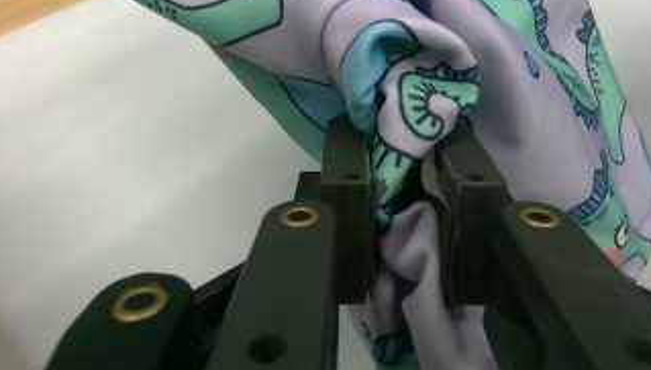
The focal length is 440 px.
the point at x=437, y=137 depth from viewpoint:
10 cm
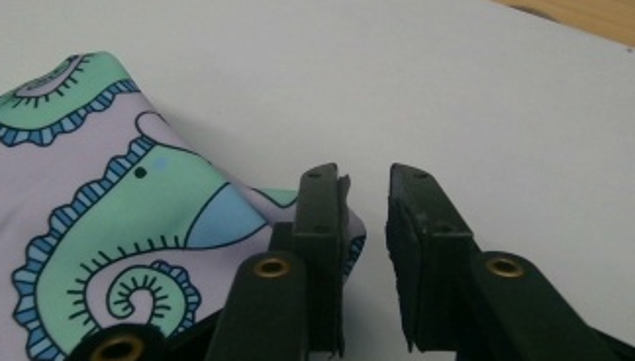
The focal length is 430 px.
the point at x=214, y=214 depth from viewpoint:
12 cm
